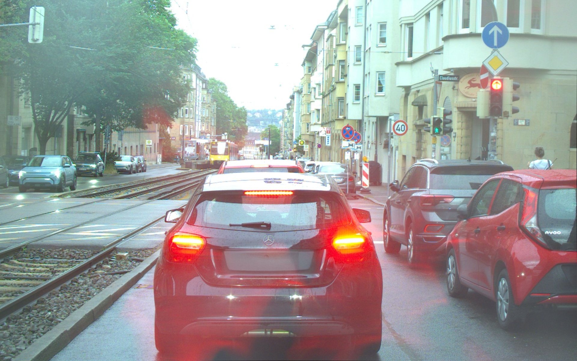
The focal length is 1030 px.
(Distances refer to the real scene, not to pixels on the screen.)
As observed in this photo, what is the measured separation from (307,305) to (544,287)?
2499mm

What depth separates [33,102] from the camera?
68.6 meters

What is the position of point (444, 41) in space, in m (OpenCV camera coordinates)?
(6.40, -5.41, 41.58)

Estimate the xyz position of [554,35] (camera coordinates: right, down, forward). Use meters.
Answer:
(8.85, -4.66, 34.10)

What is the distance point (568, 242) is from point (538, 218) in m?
0.33

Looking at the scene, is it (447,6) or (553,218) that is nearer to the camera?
(553,218)

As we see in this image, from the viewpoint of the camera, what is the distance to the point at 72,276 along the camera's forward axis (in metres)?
14.4

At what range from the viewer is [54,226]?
2115cm

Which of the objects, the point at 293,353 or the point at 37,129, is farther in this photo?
the point at 37,129

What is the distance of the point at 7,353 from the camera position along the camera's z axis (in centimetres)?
817

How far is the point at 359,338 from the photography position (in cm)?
760

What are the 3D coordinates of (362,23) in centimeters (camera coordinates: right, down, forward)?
(539, -1074, 7273)

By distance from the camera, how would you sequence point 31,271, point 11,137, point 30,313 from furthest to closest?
point 11,137 → point 31,271 → point 30,313

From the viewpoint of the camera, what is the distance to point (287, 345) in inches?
300

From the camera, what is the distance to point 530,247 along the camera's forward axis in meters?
9.09

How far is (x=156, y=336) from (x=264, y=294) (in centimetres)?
87

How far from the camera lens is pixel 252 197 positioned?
772 cm

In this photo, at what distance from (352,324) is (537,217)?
8.35ft

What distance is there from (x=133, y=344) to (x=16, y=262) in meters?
7.68

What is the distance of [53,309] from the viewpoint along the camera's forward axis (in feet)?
35.0

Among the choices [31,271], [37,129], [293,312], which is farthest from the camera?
[37,129]

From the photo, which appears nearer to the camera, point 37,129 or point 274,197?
point 274,197

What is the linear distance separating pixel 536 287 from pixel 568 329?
28.0 inches
